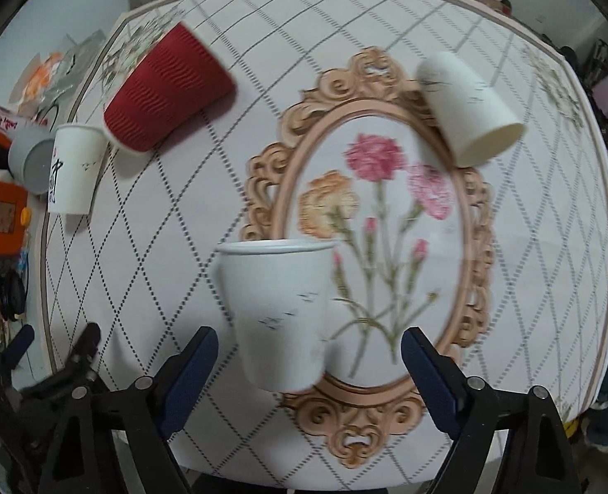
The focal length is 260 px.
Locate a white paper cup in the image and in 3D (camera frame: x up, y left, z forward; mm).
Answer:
(280, 310), at (-32, 12, 125)

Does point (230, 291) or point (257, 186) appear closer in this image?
point (230, 291)

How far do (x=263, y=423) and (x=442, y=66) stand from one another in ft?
1.118

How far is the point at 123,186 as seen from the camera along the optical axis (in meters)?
0.208

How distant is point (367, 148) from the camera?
0.196 meters

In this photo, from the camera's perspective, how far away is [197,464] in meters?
0.184

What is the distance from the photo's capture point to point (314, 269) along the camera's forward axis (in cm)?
12.8

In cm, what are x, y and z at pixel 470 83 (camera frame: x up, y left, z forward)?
(12.8, -12.5, 13.4)

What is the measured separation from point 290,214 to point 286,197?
0.048ft

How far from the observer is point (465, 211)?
0.188 metres

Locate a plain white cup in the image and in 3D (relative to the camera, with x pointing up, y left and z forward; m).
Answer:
(467, 107), at (0.103, -0.117, 0.137)

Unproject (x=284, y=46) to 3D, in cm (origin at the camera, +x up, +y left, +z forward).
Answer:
(21.2, 2.2, 20.8)

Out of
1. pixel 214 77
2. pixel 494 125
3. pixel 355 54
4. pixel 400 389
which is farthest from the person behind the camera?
pixel 355 54

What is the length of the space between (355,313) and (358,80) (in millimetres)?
209

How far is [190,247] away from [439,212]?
21.0 cm

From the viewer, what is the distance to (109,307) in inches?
7.93

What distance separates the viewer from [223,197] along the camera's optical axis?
0.656 ft

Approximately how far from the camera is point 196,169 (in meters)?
0.203
